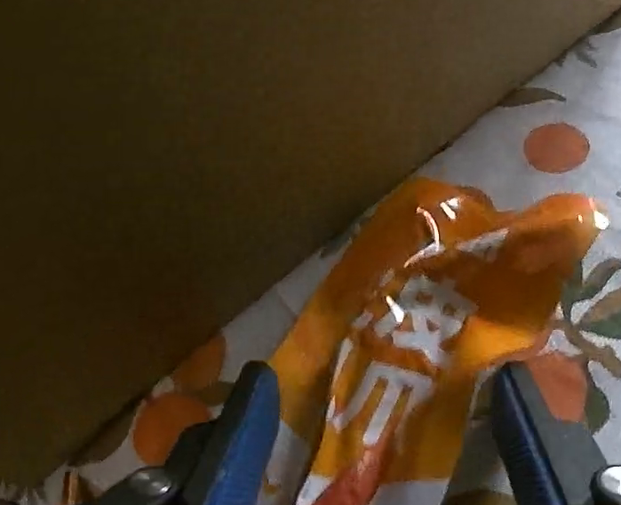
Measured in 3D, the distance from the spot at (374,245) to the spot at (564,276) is 4.9 centimeters.
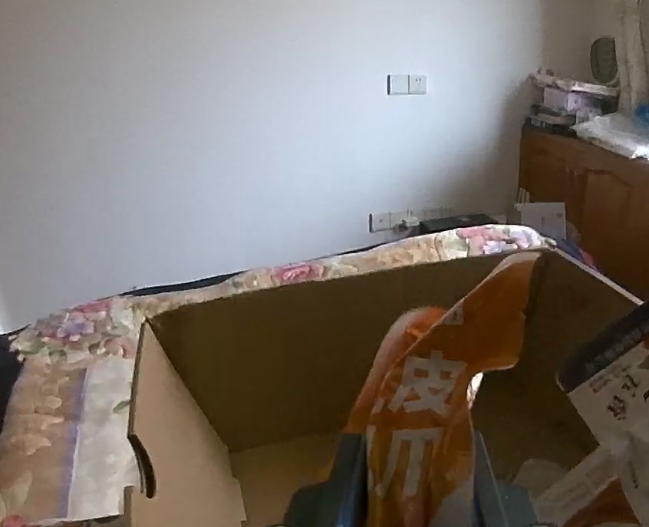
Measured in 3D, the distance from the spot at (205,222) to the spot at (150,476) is 177.5 centimeters.
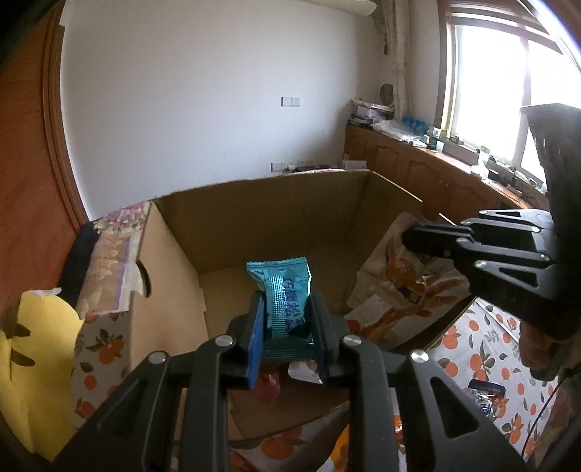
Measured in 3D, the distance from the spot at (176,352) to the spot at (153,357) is 8.7 centimeters.
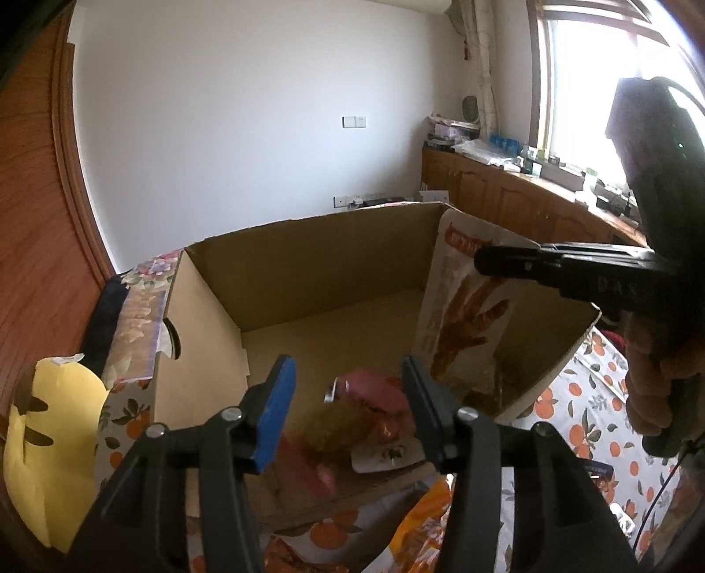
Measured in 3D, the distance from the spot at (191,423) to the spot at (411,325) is 25.9 centimeters.
